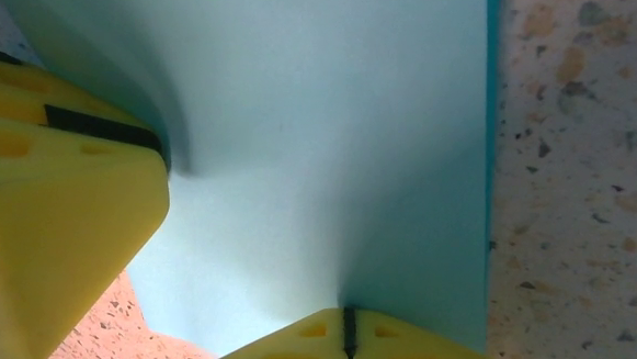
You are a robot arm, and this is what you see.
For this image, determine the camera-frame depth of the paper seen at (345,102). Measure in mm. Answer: 71 mm
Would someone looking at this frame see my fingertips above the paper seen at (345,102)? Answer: no
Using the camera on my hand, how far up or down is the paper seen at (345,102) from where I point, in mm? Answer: up by 51 mm
